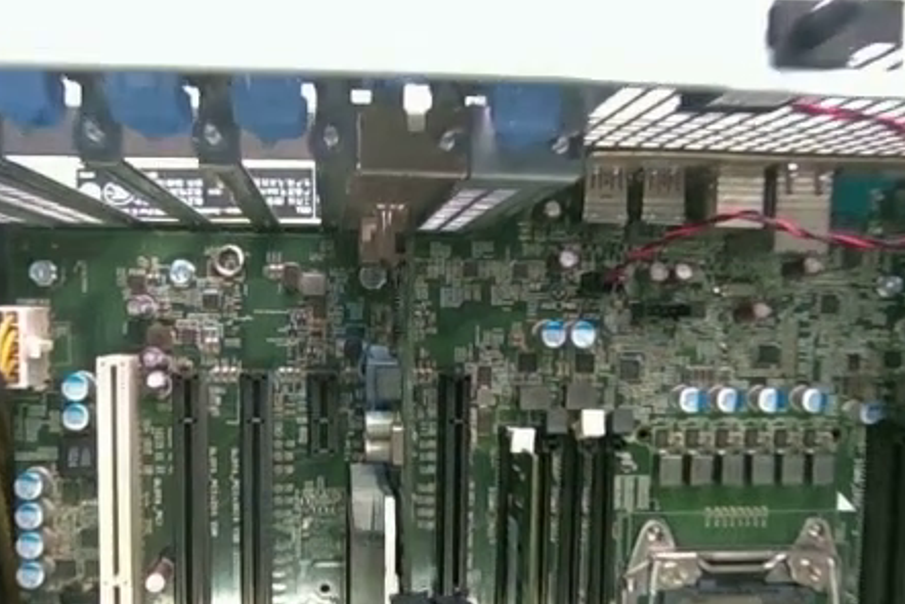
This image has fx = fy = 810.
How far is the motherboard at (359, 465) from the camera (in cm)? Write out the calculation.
Physical size ~ 27.3 cm
Endpoints: (17, 459), (863, 474)
Apparent size = sqrt((863 - 17)**2 + (474 - 459)**2) = 846 px
Distance from the camera = focal length * physical size / apparent size = 810 * 27.3 / 846 = 26.1 cm
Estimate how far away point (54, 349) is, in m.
0.245
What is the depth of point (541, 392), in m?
0.255
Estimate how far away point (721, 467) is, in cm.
26.1
